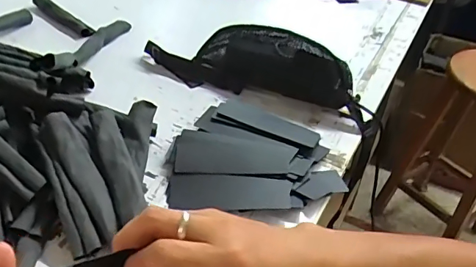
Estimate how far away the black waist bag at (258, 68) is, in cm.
77.8
